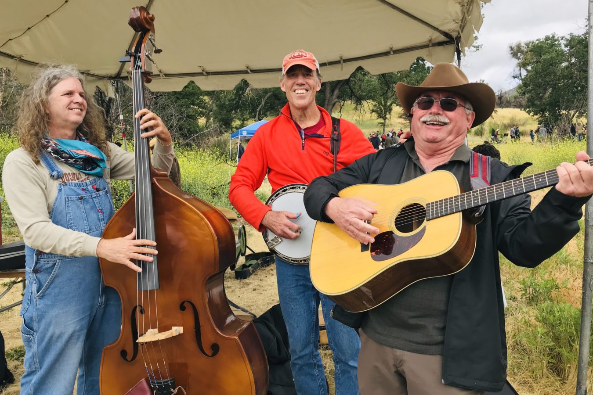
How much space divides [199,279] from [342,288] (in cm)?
79

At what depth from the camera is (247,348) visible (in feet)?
6.41

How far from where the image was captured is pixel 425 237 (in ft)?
4.90

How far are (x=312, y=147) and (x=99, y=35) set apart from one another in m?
3.13

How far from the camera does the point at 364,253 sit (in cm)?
169

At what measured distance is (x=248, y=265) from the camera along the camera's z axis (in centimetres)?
603

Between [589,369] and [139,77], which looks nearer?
[139,77]

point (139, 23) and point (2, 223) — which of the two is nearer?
point (139, 23)

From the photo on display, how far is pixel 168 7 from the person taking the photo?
12.6ft

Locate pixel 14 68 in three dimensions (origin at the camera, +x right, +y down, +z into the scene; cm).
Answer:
(-300, -137, 399)

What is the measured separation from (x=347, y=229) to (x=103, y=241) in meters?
1.18

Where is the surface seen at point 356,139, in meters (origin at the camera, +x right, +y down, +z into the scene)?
(0.38, -0.37, 2.38)

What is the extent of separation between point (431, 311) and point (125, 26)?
4.11 meters

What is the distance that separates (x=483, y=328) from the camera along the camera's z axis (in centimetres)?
146

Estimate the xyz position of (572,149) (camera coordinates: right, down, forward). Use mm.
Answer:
(7770, -1343, 10562)

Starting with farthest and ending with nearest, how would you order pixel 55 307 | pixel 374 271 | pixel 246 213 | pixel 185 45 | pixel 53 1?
pixel 185 45, pixel 53 1, pixel 246 213, pixel 55 307, pixel 374 271

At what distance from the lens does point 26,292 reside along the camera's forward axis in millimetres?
1895

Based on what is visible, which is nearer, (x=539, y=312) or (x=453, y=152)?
(x=453, y=152)

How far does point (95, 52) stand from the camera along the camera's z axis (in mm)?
4238

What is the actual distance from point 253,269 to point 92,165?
432 centimetres

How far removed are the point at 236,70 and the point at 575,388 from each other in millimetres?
4579

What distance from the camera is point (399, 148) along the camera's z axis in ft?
6.39

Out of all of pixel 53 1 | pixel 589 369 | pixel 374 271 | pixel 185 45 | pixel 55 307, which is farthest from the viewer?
pixel 185 45
